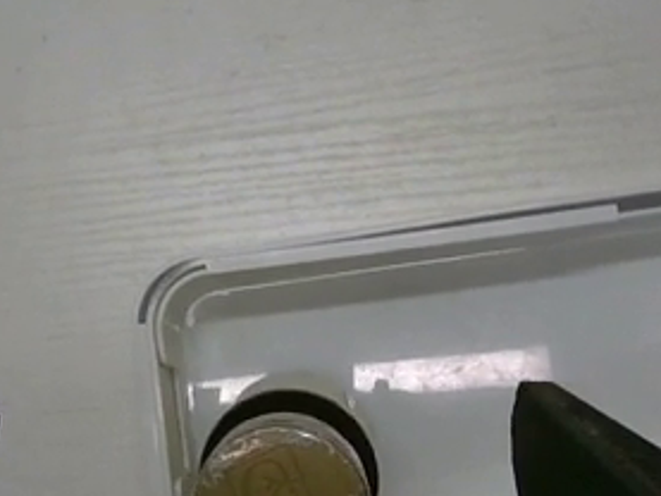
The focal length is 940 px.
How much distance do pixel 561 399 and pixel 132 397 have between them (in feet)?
0.65

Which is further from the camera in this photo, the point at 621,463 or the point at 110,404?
the point at 110,404

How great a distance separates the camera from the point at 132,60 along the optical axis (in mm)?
321

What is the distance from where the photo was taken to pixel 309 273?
0.922 feet

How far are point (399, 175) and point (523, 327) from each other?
0.06 m

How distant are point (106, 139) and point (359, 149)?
8.6 cm

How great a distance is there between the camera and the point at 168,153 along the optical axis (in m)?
0.32

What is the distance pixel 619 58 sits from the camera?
1.054ft

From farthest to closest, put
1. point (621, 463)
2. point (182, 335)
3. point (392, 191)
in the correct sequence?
1. point (392, 191)
2. point (182, 335)
3. point (621, 463)

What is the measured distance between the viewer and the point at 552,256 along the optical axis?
0.30m

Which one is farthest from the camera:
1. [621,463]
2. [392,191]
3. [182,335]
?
[392,191]

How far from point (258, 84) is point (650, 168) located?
0.13m

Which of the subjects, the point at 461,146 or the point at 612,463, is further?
the point at 461,146

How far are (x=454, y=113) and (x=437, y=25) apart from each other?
0.03 metres

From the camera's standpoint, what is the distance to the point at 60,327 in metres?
0.31

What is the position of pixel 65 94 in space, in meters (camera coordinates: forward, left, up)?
(0.319, 0.091, 0.053)

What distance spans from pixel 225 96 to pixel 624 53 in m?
0.13

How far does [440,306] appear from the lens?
0.30 m

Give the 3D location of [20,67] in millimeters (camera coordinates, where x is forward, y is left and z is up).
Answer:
(320, 107, 62)

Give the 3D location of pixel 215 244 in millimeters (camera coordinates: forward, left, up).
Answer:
(312, 38, 1)

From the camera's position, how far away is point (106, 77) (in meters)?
0.32

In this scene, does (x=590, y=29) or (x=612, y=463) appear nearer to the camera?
(x=612, y=463)

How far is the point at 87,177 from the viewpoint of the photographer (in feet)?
1.03
